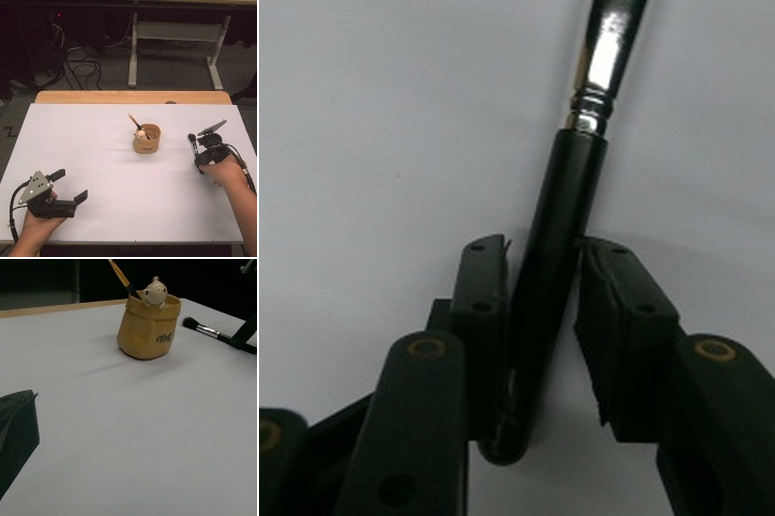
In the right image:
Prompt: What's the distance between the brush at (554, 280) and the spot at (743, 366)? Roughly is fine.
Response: 4 cm.

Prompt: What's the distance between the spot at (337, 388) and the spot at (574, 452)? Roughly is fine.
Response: 6 cm.

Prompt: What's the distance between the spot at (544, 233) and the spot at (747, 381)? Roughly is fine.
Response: 4 cm.

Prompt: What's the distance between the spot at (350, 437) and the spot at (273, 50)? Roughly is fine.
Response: 10 cm.

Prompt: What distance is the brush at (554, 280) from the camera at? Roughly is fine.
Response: 9 cm.

